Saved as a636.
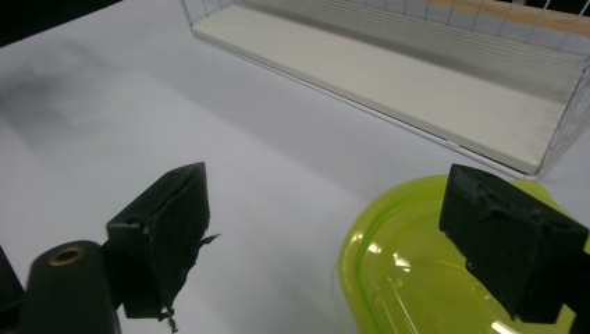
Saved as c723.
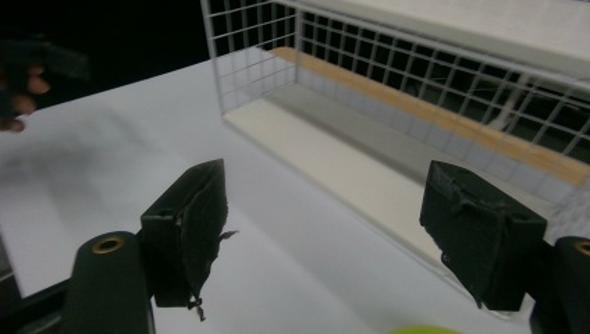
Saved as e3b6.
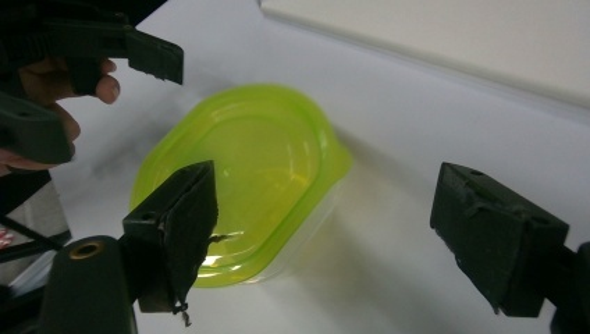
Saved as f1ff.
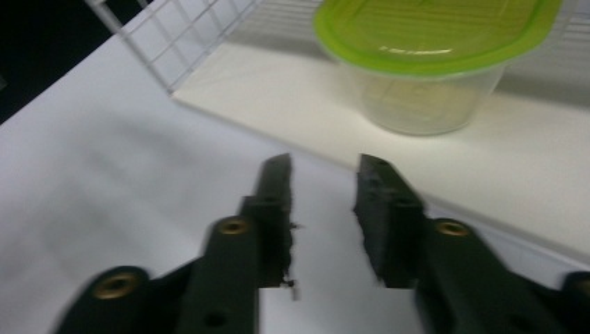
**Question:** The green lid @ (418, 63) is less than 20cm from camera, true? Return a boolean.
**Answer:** True

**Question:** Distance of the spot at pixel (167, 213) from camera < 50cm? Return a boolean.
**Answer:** True

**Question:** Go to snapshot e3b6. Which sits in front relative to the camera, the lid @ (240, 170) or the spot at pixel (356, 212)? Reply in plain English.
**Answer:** I'd say the lid @ (240, 170).

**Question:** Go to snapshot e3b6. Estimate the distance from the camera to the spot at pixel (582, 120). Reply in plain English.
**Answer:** 15.5cm, roughly.

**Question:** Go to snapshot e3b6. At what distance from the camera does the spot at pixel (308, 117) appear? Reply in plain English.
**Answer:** The depth is 14.0cm.

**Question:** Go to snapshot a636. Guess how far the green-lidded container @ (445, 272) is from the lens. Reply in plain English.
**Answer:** 17.5cm from the camera.

